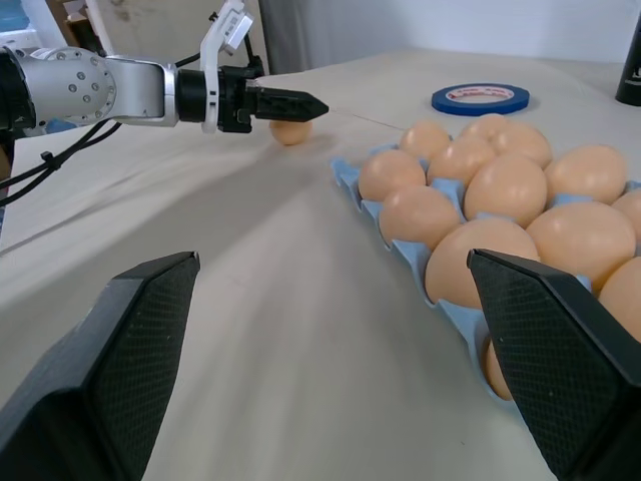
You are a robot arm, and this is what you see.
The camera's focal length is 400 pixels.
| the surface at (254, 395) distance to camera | 7 in |
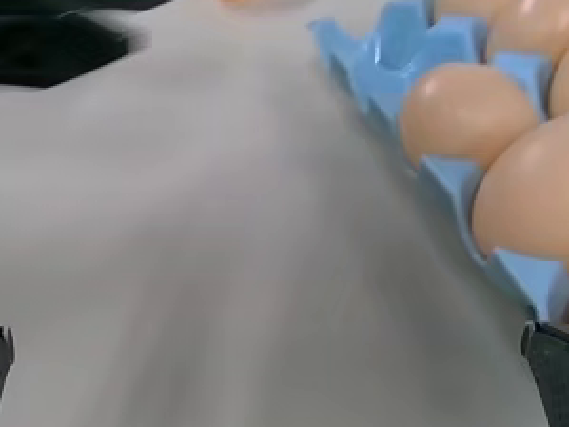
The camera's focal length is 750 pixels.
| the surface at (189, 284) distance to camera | 10 in |
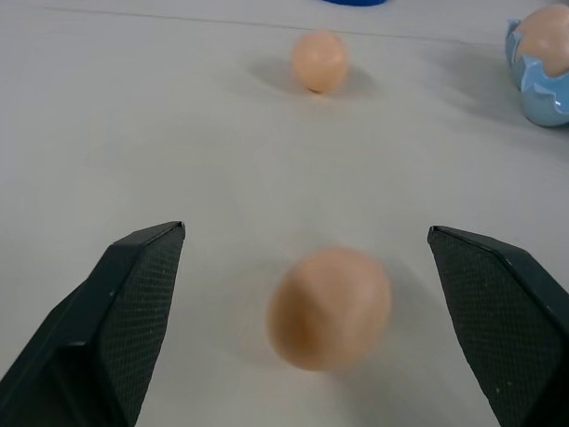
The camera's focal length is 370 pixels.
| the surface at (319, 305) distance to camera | 5 in |
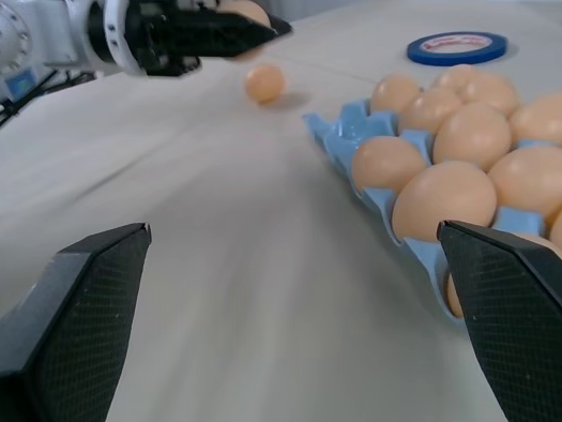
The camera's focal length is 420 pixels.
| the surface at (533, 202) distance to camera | 8 in |
